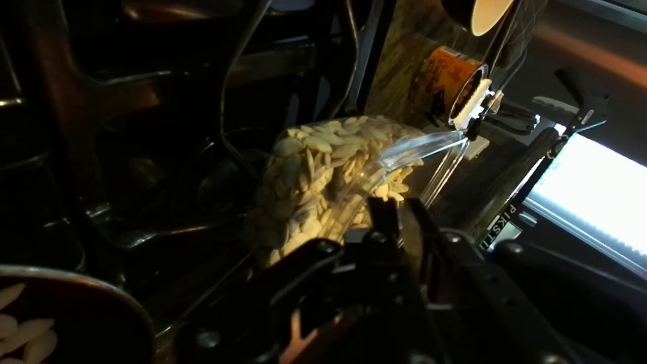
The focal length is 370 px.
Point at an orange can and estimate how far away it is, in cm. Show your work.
Position in the image: (450, 74)
Edges: (425, 110), (463, 55)
Size in pixels = √((463 − 425)² + (110 − 55)²) = 67 px
True size ≈ 7.9 cm
Distance from the camera = focal length × true size ÷ size in pixels = 370 × 7.9 ÷ 67 = 43.6 cm
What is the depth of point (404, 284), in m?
0.095
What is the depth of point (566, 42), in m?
1.632
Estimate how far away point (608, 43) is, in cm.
153.5
